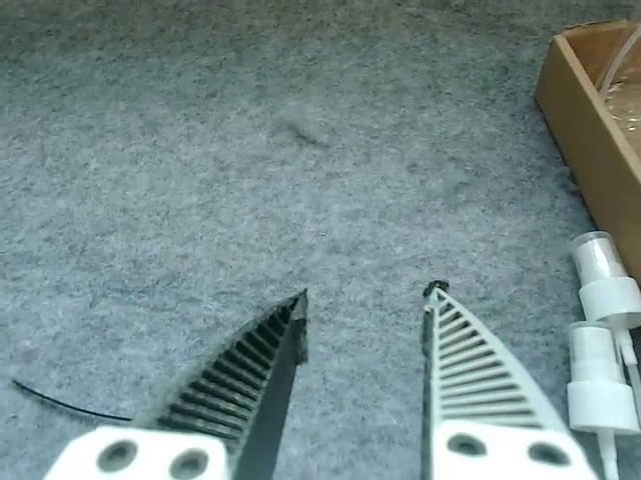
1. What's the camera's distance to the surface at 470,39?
~292 millimeters
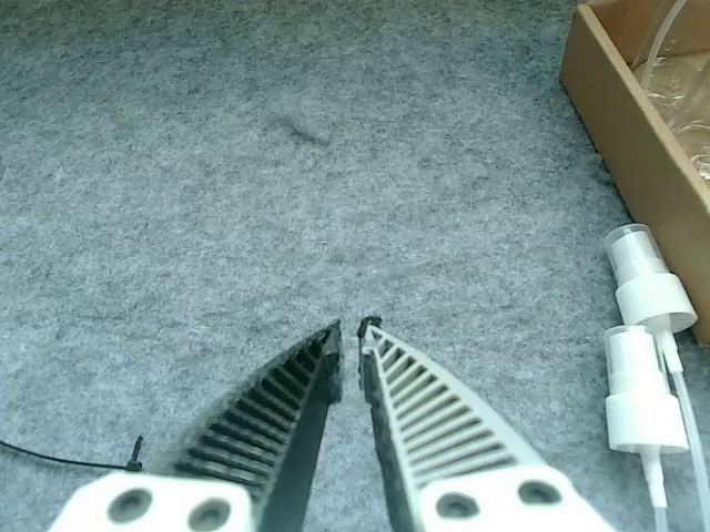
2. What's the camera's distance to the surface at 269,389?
~108 millimeters
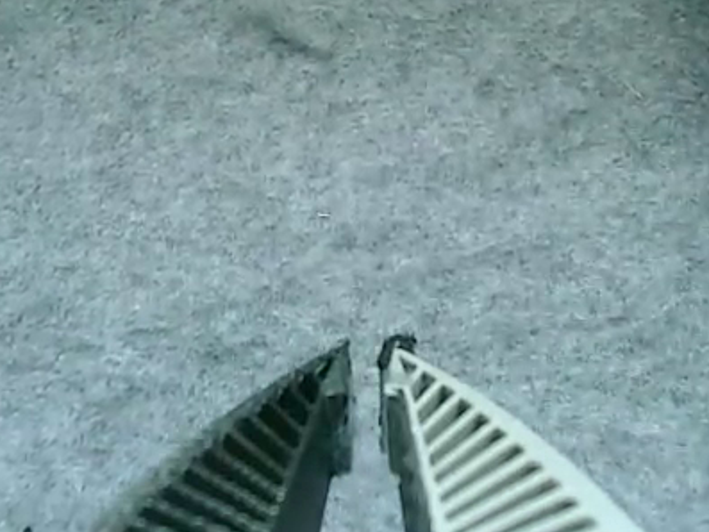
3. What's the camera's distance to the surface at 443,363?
~201 millimeters
